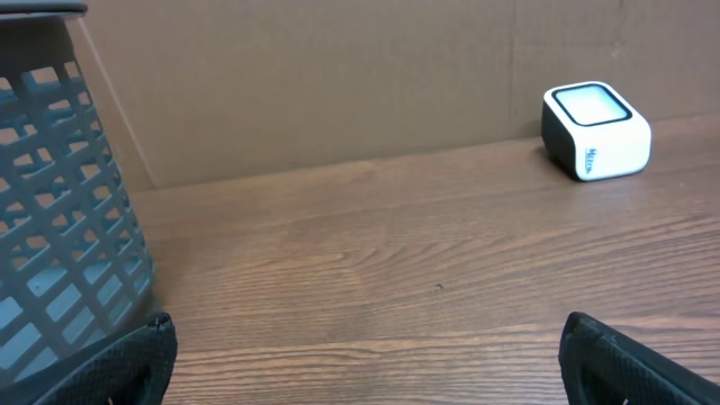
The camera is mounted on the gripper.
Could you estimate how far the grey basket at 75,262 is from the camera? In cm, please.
27.4 cm.
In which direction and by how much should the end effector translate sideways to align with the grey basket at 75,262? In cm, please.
Left 21.7 cm.
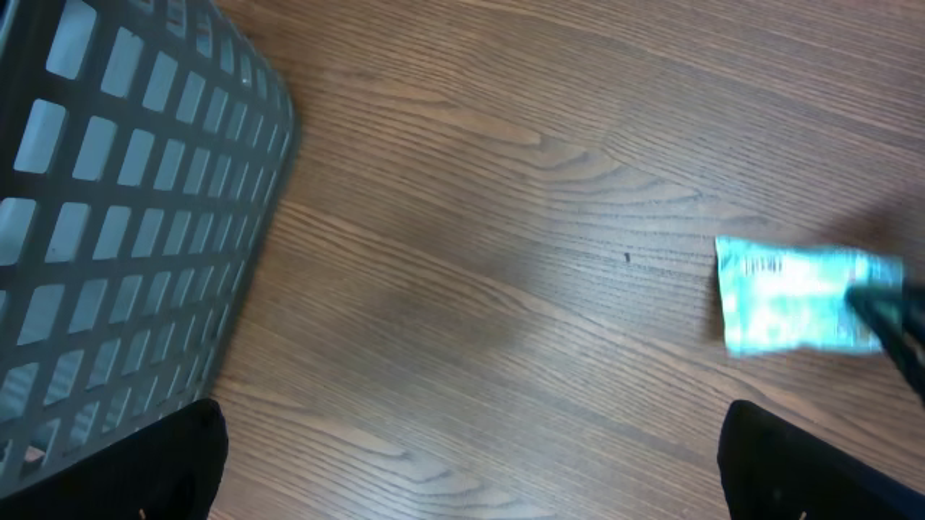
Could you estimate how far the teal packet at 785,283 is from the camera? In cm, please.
33.8 cm.
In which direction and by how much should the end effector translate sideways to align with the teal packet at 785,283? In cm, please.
Right 23.3 cm.
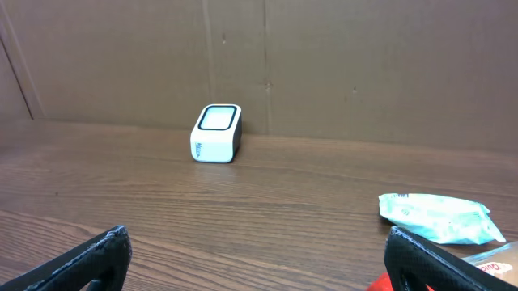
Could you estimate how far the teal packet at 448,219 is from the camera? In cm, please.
32.5 cm.
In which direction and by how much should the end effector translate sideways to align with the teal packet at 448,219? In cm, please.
Right 23.9 cm.
